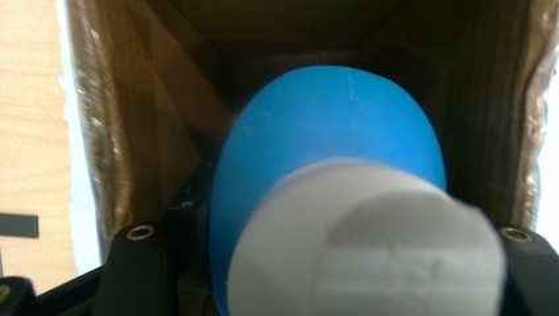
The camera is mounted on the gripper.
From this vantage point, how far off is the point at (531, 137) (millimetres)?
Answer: The point at (531, 137) sits about 65 mm away.
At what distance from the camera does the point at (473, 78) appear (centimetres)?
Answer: I'd say 8.1 cm.
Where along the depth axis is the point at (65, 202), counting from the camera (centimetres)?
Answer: About 25.1 cm.
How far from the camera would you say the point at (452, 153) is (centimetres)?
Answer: Somewhere near 8.7 cm.
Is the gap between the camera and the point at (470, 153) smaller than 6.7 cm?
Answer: no
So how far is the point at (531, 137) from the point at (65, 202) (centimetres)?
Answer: It's about 31.2 cm.
